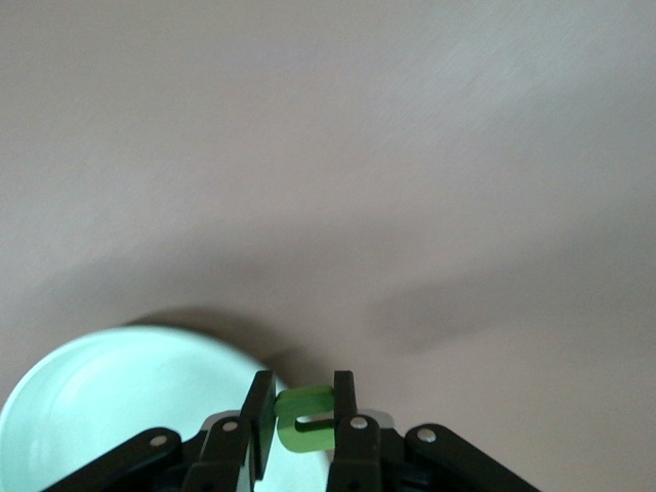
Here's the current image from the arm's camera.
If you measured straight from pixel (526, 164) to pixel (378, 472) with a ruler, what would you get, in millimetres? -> 176
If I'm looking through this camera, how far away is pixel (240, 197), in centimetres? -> 22.1
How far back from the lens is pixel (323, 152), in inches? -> 8.4
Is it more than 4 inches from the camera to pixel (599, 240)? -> Yep
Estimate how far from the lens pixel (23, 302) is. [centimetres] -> 24.3
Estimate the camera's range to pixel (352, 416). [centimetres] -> 12.1
